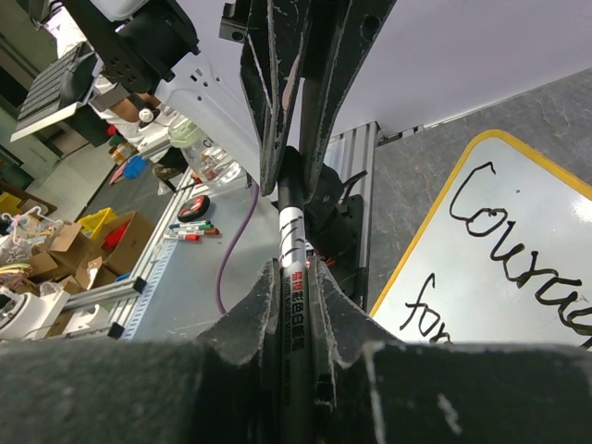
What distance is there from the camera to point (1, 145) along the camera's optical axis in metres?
5.036

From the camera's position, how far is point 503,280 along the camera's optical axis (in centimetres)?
26.3

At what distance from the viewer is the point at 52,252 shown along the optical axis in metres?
2.660

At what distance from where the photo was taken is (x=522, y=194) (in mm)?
258

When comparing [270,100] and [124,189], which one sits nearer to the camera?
[270,100]

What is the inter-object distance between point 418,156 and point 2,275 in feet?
9.427

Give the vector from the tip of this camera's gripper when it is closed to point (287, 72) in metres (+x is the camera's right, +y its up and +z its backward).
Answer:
(-0.004, 0.080, -0.019)

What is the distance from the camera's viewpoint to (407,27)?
65.6 centimetres

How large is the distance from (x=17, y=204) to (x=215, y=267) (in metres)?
4.709

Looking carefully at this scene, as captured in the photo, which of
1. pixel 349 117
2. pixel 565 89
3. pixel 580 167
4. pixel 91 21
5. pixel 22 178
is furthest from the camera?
pixel 22 178

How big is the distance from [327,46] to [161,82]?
0.316 m

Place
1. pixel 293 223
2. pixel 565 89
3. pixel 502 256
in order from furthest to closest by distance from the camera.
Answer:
pixel 565 89
pixel 502 256
pixel 293 223

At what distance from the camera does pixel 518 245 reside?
0.256 meters

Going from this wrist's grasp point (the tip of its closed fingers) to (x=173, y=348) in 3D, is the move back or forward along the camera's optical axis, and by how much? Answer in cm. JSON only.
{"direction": "back", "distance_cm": 11.6}

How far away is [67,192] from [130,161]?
47.46 inches

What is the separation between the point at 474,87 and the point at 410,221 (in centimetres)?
31.5

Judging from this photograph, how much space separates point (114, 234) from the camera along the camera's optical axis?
2.906 metres

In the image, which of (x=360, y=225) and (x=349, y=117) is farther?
(x=349, y=117)

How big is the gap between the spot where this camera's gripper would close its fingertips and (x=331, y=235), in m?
0.416

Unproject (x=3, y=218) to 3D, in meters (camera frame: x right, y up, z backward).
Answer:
(-2.908, 0.032, -3.988)

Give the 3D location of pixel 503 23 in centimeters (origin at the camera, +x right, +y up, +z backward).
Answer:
(32.9, 31.4, -62.3)

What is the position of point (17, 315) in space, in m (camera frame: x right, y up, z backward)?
(-0.600, -0.202, -0.863)

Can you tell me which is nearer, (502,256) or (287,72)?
(287,72)

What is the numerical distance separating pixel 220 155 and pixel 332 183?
19.48 inches

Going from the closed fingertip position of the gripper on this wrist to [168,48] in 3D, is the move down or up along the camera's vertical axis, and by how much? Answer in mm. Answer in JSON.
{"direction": "up", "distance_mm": 200}

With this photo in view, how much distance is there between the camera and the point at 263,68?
0.638 feet

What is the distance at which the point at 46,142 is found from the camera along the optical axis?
553.9 centimetres
